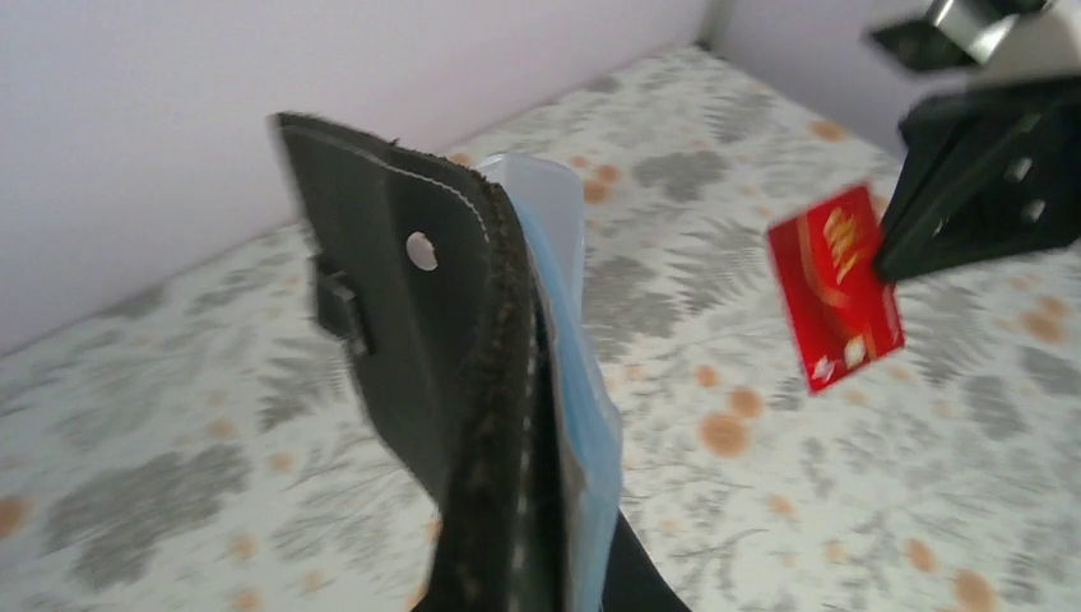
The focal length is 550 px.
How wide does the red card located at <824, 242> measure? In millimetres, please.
42 millimeters
